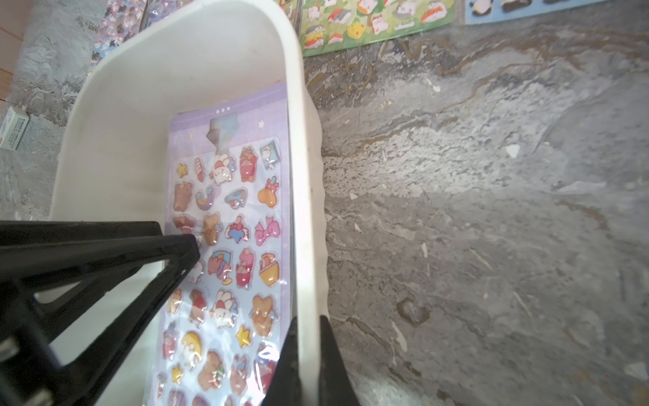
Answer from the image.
spatial distance the surface at x=105, y=138 to the surface at x=380, y=27:
183 mm
distance camera to the surface at x=105, y=138:
141 mm
the surface at x=207, y=220 observed depth:
136 mm
depth at the surface at x=461, y=103:
119 mm
